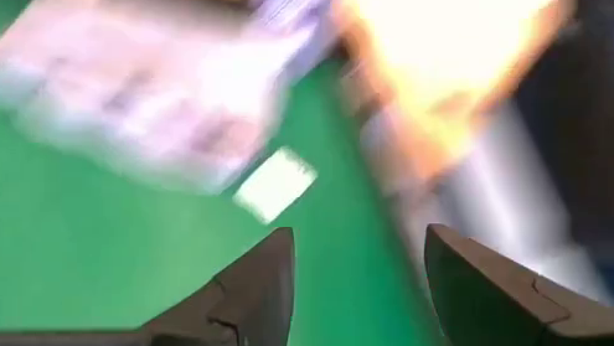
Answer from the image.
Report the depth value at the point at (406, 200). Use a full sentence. Along the camera's viewing axis, the point at (406, 200) is 19.5 inches out.
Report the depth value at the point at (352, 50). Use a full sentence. Along the camera's viewing axis, the point at (352, 50) is 24.9 inches out.
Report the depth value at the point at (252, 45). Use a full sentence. Along the camera's viewing axis, the point at (252, 45) is 21.1 inches out.
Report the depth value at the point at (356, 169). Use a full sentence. Along the camera's viewing axis, the point at (356, 169) is 19.7 inches out.
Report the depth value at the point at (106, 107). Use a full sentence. Along the camera's viewing axis, the point at (106, 107) is 16.8 inches out.
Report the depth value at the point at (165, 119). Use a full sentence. Along the camera's viewing axis, the point at (165, 119) is 16.9 inches out.
